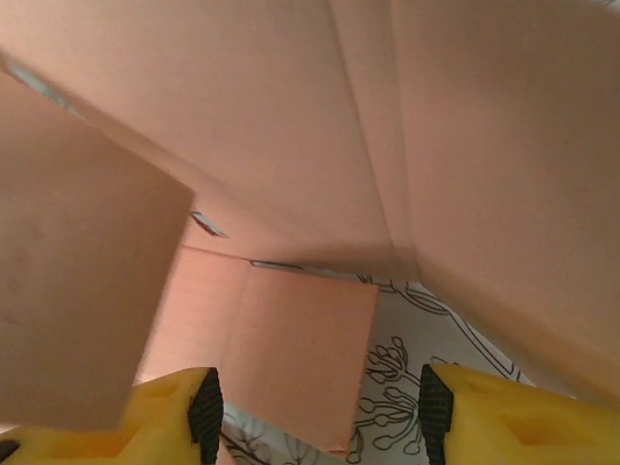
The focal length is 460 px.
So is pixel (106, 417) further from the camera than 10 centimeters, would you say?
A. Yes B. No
B.
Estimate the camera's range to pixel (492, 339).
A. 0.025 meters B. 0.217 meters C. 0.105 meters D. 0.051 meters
C.
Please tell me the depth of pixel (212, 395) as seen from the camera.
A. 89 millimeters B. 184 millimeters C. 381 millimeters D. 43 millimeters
A.
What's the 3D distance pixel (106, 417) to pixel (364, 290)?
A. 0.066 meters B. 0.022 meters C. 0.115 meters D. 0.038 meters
A.
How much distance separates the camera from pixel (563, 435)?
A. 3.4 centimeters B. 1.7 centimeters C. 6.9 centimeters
C.
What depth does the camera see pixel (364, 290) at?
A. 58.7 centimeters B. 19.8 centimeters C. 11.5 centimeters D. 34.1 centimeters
C.
